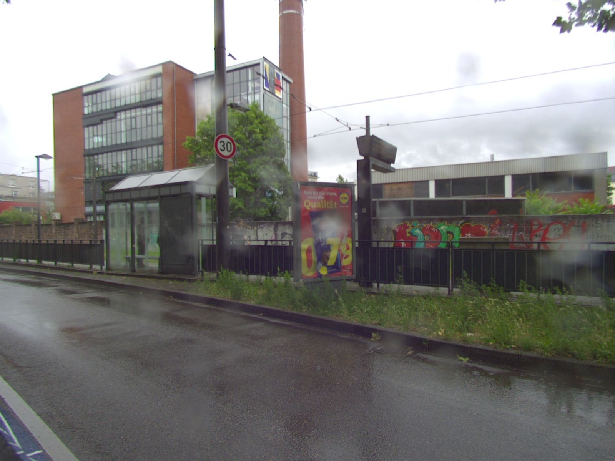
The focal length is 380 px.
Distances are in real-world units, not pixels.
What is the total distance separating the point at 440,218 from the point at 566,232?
4798 millimetres

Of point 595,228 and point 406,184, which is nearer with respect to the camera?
point 595,228

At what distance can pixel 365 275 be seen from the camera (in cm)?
798

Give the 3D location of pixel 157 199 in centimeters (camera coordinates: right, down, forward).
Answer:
(-538, -106, 1375)

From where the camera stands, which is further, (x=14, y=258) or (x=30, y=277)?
(x=14, y=258)

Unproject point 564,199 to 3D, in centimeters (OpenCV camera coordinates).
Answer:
(1340, -159, 2002)

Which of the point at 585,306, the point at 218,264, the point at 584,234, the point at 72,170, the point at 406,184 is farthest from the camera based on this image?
the point at 72,170

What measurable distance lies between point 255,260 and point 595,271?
22.0 ft

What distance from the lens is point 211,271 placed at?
33.0 feet

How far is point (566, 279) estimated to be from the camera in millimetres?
6289

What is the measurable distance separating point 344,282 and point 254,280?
2463mm

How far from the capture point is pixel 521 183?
24498 mm

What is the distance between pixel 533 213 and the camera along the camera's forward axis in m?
16.6

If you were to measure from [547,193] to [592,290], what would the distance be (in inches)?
655

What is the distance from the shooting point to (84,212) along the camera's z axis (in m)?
43.5

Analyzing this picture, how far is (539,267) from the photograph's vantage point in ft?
21.1

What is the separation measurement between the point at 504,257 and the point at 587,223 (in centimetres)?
1144

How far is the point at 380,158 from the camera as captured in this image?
28.5 feet

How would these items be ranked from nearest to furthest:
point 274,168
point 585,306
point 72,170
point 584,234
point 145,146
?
point 585,306, point 584,234, point 274,168, point 145,146, point 72,170

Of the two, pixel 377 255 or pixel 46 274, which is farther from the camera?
pixel 46 274

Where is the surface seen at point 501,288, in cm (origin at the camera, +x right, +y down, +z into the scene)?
(332, 97, 660)

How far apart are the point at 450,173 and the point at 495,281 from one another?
16987mm

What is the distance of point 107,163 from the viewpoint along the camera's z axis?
4183 cm
